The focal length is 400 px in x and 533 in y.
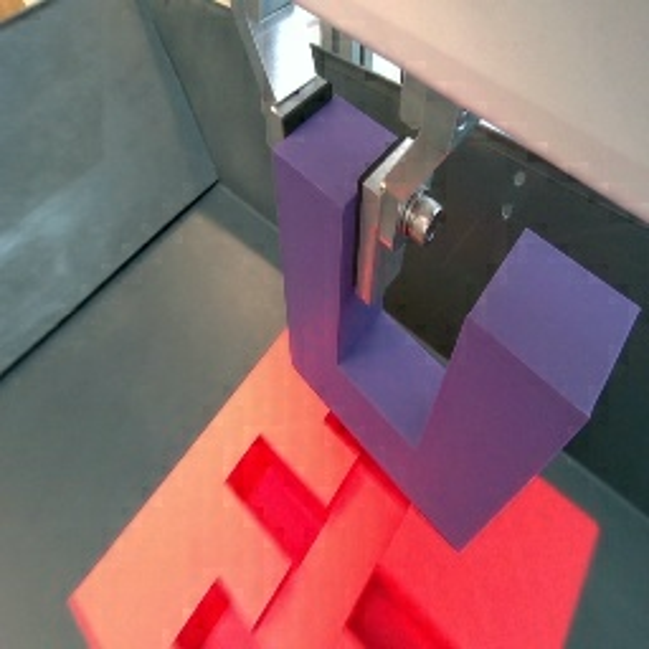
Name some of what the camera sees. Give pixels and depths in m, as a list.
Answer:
- board [242,546]: 0.245 m

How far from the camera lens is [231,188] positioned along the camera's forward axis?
47.7cm

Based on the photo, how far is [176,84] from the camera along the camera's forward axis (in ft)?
1.53

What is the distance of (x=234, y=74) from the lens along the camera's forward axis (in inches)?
15.06

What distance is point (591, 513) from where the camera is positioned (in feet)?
0.96

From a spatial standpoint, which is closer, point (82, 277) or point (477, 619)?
point (477, 619)

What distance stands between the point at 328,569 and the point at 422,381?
127 mm

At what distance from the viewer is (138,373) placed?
37.0cm

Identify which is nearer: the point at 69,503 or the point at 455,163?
the point at 455,163

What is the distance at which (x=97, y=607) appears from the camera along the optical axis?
23.3 cm

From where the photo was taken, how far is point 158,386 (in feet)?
1.19

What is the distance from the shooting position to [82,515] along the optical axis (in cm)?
31.2

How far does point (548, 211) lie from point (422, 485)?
174 mm

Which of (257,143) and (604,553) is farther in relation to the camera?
(257,143)

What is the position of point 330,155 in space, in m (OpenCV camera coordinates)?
(0.004, -0.041, 0.127)

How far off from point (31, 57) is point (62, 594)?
0.38 metres

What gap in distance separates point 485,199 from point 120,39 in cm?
41.4

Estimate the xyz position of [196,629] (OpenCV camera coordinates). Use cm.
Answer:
(-7.4, 14.2, 24.2)
